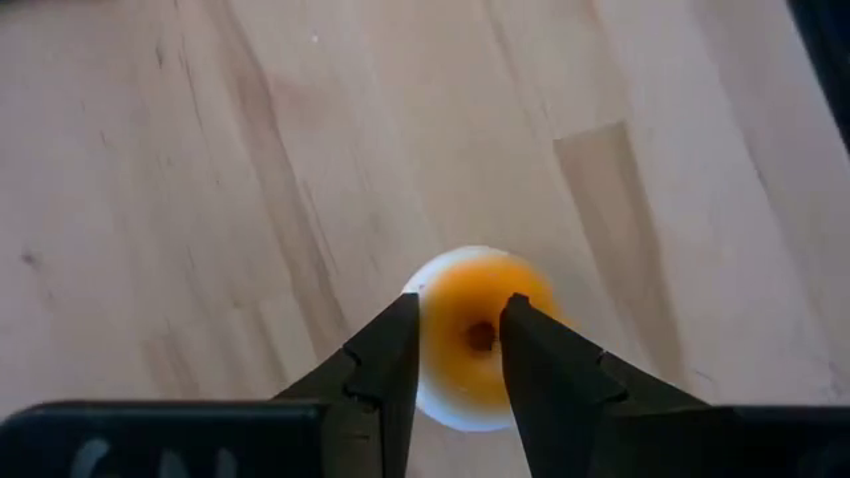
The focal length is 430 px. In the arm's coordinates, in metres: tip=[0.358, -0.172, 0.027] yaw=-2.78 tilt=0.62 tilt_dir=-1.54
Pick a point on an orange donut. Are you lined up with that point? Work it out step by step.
Orange donut: at (474, 337)
Where the gripper would land if it went straight down: (468, 317)
Gap right in the picture ≈ 0.000 m
Gap up in the picture ≈ -0.005 m
Picture right, in the arm's axes = (cos(yaw), sin(yaw)) = (cos(-2.78), sin(-2.78)) = (-0.935, -0.354)
Picture up, in the arm's axes = (-sin(yaw), cos(yaw)) = (0.354, -0.935)
Move = gap right × picture right + gap up × picture up = 0.000 × (-0.935, -0.354) + (-0.005) × (0.354, -0.935) = (-0.002, 0.005) m
Goal = tip + move = (0.358, -0.172) + (-0.002, 0.005) = (0.356, -0.167) m
Length of the move = √((-0.002)² + 0.005²) = 0.005 m
Lined up (within 0.02 m)? 0.005 < 0.02, so yes
